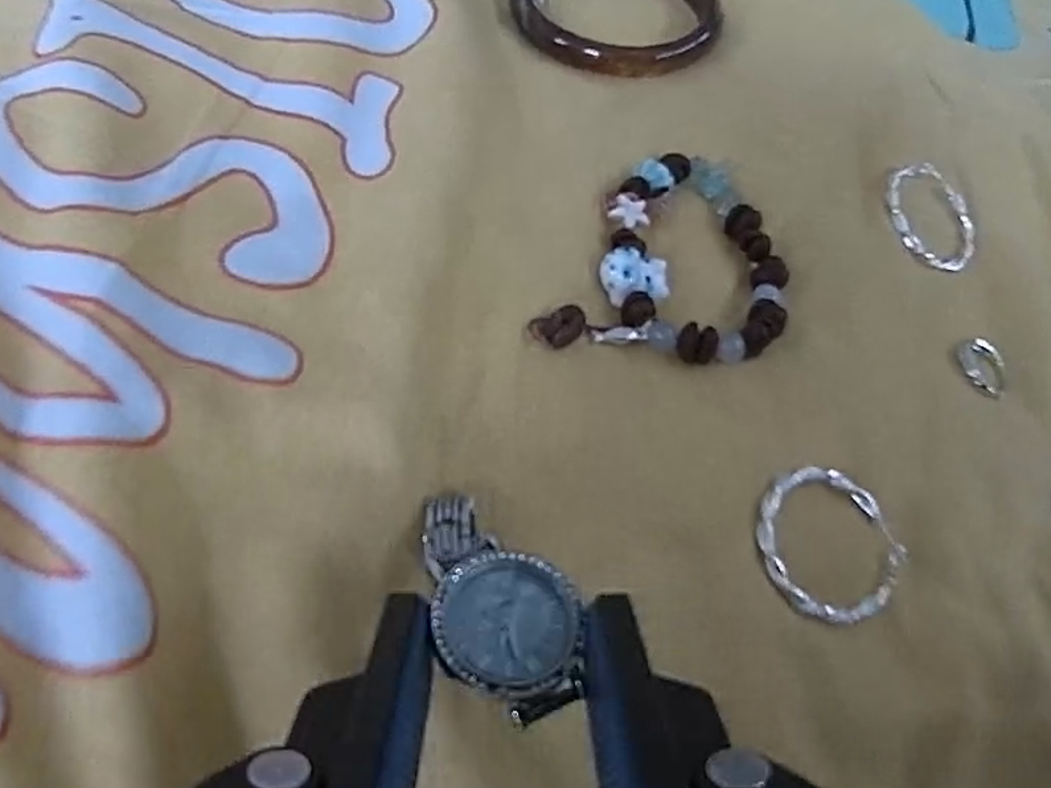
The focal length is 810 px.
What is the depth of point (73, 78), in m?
0.187
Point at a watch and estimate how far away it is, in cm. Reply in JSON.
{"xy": [505, 630], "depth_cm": 11.7}
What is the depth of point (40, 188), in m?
0.168
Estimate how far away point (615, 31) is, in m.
0.256
